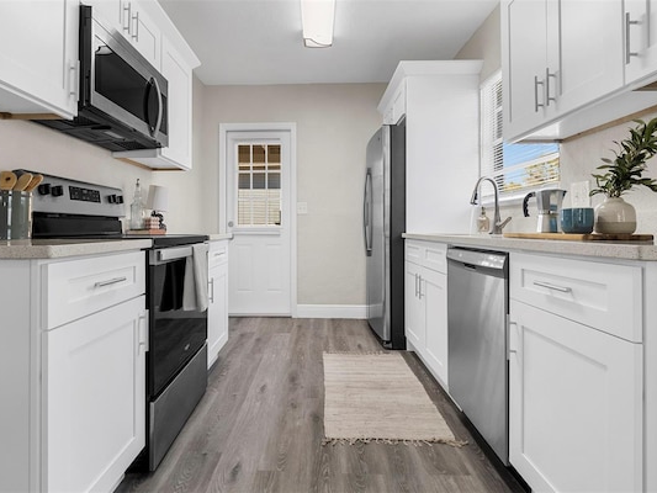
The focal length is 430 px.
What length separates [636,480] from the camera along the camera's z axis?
3.37ft

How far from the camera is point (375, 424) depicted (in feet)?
7.02

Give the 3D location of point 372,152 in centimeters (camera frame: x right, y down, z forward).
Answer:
(41, -88, 402)

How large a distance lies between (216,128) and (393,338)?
9.82 feet

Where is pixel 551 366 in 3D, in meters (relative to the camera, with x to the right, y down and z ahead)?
(0.68, 0.37, 1.35)

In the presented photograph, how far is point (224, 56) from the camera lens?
156 inches

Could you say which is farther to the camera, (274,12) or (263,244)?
(263,244)

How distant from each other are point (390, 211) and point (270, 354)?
1.51 meters

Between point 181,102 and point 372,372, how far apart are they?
234cm

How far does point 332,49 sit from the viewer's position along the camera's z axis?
12.7 ft

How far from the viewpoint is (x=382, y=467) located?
177cm

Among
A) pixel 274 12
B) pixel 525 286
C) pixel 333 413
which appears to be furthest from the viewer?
pixel 274 12

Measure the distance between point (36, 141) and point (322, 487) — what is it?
6.35 feet

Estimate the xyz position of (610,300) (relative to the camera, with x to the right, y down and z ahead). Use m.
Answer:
(0.70, 0.13, 1.10)

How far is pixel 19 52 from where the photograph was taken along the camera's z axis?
1356 millimetres

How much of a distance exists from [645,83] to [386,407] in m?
1.82

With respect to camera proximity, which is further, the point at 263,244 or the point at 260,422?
the point at 263,244

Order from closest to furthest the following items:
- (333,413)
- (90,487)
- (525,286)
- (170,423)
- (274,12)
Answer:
1. (90,487)
2. (525,286)
3. (170,423)
4. (333,413)
5. (274,12)

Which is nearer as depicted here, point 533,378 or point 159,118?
point 533,378

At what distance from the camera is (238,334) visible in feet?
13.0

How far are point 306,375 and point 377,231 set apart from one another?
5.07 ft

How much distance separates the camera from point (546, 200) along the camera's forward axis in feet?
7.12

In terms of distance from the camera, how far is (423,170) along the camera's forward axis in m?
3.58
